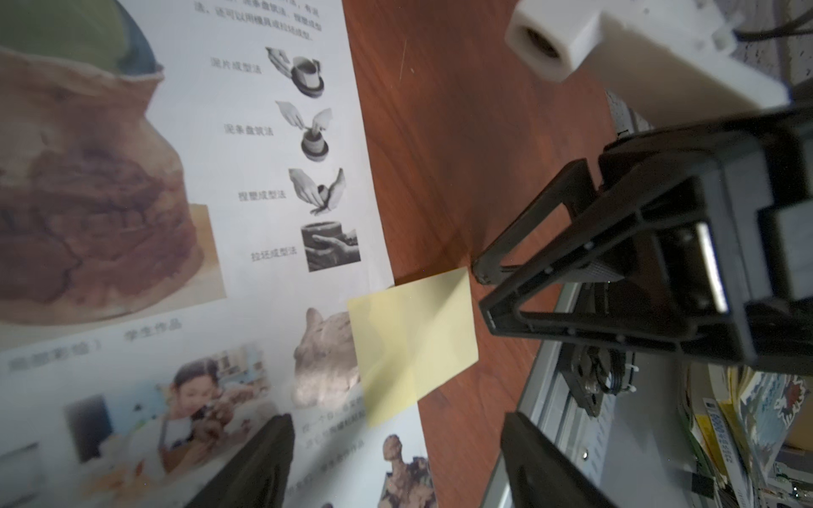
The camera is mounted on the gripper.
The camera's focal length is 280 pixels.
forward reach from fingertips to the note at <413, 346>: 4 cm.
